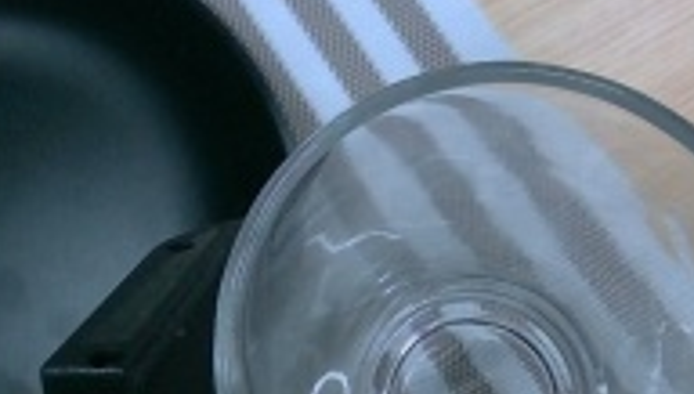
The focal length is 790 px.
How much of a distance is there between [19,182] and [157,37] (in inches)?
2.27

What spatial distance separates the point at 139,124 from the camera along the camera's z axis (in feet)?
0.772

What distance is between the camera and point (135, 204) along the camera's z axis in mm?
230

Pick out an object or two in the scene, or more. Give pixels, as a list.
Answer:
- empty clear drinking glass (515, 363)

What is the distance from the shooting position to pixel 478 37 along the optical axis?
24.0 centimetres

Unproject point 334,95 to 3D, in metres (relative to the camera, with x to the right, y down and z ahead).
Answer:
(-0.003, -0.030, 0.241)

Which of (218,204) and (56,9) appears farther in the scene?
(56,9)

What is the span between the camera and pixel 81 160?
236mm

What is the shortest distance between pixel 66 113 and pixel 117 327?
17.5cm

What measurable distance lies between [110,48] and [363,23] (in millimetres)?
75

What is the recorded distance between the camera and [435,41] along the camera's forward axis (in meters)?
0.242

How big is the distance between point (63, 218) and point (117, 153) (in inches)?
0.94

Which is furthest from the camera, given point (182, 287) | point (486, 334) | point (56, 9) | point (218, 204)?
point (56, 9)

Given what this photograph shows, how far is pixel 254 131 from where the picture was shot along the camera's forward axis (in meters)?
0.215

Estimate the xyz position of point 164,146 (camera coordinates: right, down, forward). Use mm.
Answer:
(-51, -14, 232)

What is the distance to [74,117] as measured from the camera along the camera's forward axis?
0.240 m

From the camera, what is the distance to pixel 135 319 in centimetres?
8.1

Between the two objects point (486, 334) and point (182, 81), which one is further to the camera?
point (182, 81)
